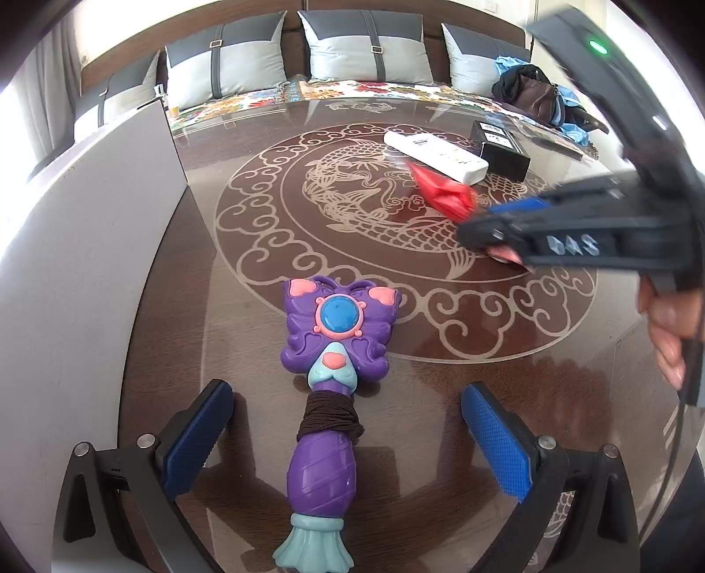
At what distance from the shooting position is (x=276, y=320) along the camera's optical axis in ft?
0.444

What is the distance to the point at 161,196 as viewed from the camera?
6.76 inches

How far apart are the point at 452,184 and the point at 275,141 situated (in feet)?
0.725

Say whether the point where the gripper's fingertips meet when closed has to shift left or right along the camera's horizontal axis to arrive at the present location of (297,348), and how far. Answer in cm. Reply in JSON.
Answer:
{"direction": "left", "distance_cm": 1.9}

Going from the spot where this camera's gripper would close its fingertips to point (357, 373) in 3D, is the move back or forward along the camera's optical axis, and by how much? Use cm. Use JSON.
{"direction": "back", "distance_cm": 2.8}

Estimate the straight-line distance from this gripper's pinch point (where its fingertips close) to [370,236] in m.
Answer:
0.090

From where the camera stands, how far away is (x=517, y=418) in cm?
7.4

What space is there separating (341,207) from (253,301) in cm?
9.6

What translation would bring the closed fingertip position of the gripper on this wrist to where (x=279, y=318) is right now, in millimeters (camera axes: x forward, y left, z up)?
(6, 33, 28)

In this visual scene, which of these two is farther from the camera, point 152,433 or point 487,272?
point 487,272

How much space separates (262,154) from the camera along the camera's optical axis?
253mm

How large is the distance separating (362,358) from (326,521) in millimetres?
61

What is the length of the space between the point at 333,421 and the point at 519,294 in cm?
13.7

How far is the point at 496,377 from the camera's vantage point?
117 mm

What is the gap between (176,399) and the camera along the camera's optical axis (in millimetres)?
109

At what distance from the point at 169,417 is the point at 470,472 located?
0.141 meters

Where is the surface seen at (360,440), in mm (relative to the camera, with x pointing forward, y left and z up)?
(103, -6, -56)

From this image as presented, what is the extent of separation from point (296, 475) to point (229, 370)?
0.220 feet

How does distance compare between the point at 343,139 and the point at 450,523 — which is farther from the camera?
the point at 343,139

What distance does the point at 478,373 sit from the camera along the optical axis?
11.8 cm

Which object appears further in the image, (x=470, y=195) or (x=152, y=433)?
(x=470, y=195)

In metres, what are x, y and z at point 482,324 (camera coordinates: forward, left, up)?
(0.134, -0.074, -0.010)

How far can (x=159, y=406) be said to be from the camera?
0.107 m

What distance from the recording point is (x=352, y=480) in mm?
72

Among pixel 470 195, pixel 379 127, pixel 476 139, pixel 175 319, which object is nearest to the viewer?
pixel 175 319

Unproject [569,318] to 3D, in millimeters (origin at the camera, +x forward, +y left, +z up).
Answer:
(135, -150, -8)

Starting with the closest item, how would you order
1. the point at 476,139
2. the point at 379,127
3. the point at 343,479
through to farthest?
1. the point at 343,479
2. the point at 476,139
3. the point at 379,127
